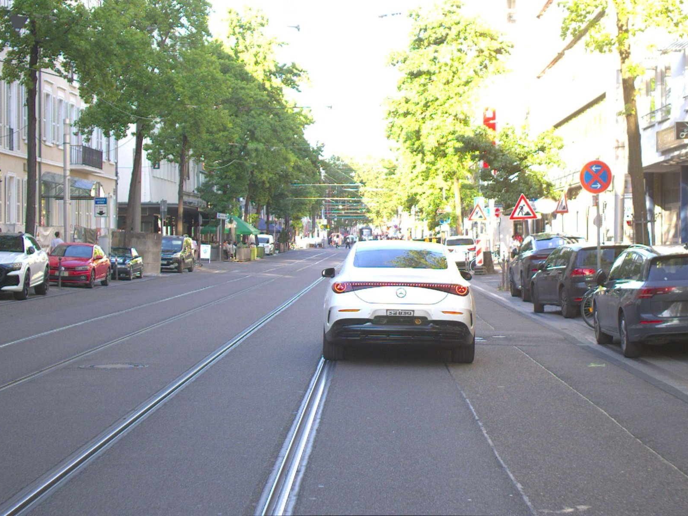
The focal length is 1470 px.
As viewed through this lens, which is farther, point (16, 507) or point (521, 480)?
point (521, 480)

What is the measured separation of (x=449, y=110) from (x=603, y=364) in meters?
61.4

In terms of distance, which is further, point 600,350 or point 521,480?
point 600,350

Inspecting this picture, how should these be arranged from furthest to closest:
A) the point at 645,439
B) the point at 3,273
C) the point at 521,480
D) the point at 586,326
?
the point at 3,273 > the point at 586,326 > the point at 645,439 > the point at 521,480

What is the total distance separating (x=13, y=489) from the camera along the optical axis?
9008mm

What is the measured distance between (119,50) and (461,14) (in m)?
39.1

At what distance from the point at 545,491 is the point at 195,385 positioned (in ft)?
23.1

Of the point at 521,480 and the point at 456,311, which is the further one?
the point at 456,311

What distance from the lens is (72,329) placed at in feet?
79.3

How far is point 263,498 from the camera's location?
8.69m

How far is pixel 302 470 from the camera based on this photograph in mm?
9881

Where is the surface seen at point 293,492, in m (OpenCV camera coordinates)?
(-0.31, 1.42, 9.02)

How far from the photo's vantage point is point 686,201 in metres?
49.4

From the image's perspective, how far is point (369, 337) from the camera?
54.0 ft

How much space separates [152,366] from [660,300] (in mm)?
6349

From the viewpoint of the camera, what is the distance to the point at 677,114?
43.3 metres

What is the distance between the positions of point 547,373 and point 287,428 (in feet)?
18.9

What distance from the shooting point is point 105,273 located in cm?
4833

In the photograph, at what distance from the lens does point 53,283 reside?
41.1 meters

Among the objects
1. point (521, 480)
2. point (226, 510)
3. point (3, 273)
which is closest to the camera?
point (226, 510)

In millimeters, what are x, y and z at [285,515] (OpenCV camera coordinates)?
(-328, 1438, 8302)

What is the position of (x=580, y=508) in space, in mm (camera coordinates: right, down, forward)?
(1365, 1434, 8493)

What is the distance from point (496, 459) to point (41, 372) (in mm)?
7716
